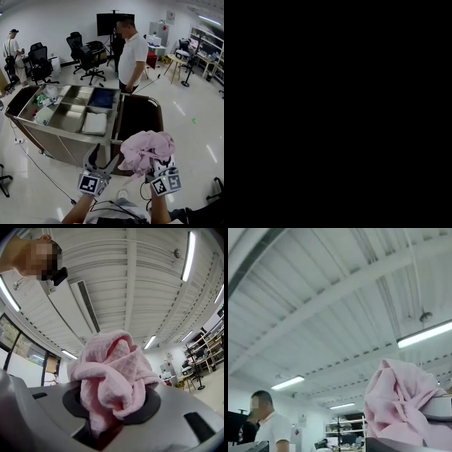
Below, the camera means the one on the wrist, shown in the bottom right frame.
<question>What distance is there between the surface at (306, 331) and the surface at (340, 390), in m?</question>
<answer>~3.003 meters</answer>
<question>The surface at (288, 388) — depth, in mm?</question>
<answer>~4345 millimeters</answer>
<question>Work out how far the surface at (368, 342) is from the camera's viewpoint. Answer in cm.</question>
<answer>~275.1 centimeters</answer>
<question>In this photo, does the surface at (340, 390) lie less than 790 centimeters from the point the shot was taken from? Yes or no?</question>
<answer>Yes</answer>
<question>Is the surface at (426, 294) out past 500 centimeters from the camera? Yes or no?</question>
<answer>No</answer>
